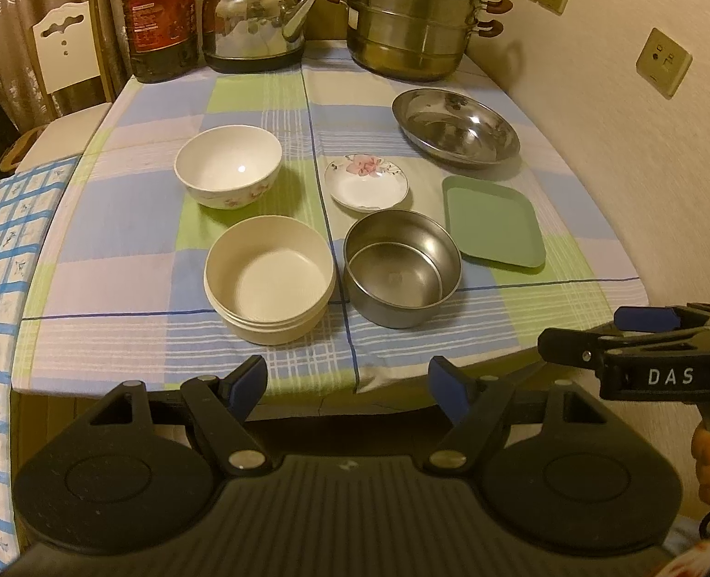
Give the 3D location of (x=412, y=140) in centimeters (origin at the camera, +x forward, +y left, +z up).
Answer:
(45.6, -8.3, 21.3)

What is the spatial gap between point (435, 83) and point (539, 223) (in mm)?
395

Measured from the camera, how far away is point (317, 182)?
0.417 m

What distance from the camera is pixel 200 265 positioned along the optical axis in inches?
13.09

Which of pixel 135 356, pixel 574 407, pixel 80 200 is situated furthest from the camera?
pixel 80 200

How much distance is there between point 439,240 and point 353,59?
1.781 ft

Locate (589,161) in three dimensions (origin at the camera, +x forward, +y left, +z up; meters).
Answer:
(0.479, -0.423, 0.224)

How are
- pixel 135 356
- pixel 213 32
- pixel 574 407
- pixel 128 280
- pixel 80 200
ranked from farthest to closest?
pixel 213 32 → pixel 80 200 → pixel 128 280 → pixel 135 356 → pixel 574 407

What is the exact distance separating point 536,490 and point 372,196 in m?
0.390

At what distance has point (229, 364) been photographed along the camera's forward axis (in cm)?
28.6

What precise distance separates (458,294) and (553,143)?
0.463 metres

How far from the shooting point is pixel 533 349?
33.3 centimetres

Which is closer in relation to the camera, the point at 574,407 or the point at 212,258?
the point at 574,407

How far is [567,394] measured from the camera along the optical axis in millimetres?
79

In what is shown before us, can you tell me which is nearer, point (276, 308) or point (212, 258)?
point (212, 258)

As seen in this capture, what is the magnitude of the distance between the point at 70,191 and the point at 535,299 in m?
0.650

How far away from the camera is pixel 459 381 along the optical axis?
0.346 ft

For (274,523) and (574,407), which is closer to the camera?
(274,523)

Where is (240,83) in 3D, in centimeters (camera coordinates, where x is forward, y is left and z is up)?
(54.0, 21.6, 38.7)

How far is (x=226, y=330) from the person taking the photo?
0.991ft

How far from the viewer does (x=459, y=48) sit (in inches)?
21.46

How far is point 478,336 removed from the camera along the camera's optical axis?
1.079 ft

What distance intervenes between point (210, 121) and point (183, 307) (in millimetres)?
333
